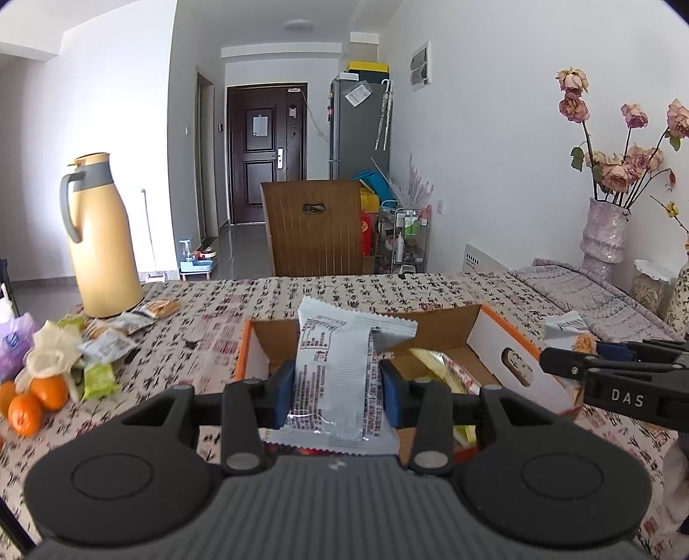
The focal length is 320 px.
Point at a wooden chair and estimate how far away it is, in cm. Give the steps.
Pixel: (315, 228)
Opposite edges: (266, 232), (361, 225)
Size in pixels = √((361 − 266)² + (232 − 225)²) = 95 px
Physical size ≈ 37.1 cm
Depth = focal length × physical size ÷ size in pixels = 320 × 37.1 ÷ 95 = 125.0 cm
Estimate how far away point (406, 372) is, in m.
0.403
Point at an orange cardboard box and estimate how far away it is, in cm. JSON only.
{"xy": [487, 328], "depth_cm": 41.1}
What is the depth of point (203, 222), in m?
3.421
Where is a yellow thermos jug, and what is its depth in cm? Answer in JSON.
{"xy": [103, 237], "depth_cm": 46.4}
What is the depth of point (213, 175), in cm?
358.1
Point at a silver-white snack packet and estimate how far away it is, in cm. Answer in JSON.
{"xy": [340, 371], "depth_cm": 12.6}
